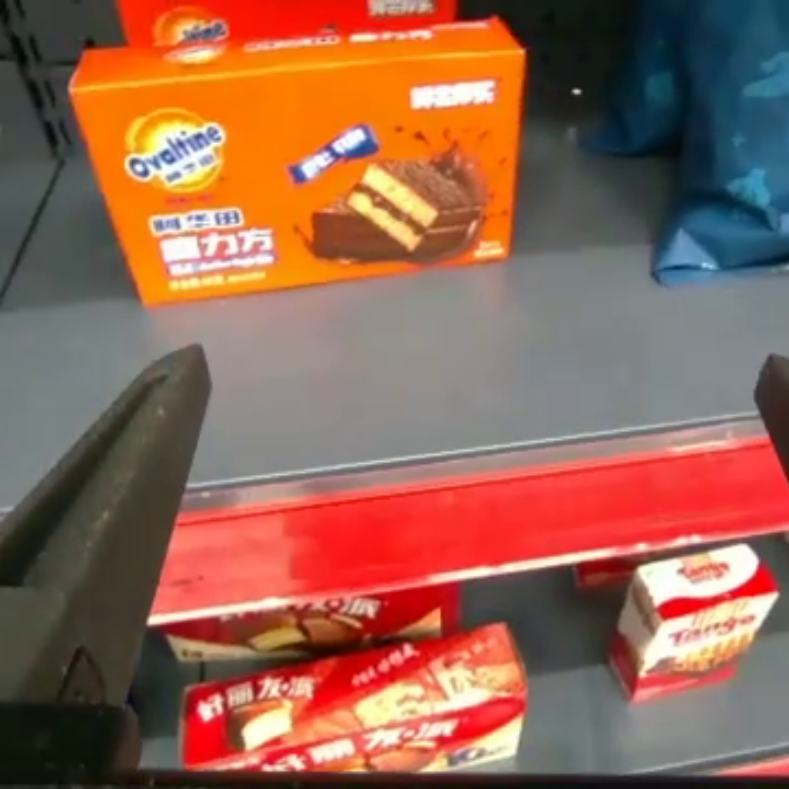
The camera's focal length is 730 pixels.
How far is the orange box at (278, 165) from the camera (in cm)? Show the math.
Real size ≈ 17.5 cm
Edge pixels: (99, 179), (519, 147)
Size in pixels = sqrt((519 - 99)^2 + (179 - 147)^2) = 421 px
Depth = focal length * real size / size in pixels = 730 * 17.5 / 421 = 30.3 cm
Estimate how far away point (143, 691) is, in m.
0.59
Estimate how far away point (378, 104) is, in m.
0.29
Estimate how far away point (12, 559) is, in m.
0.08
